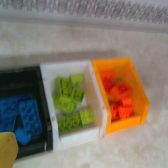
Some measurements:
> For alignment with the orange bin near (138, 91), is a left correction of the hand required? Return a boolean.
False
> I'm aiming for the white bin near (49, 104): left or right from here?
Confirmed: left.
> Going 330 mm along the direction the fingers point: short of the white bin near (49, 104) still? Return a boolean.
False
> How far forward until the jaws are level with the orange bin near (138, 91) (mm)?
About 329 mm along the axis.
